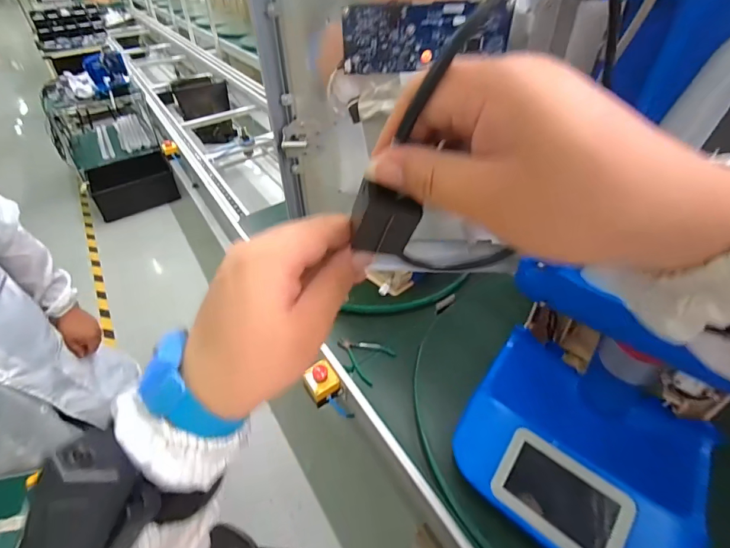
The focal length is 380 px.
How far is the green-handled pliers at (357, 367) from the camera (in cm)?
100.5
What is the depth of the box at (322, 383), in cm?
99.1
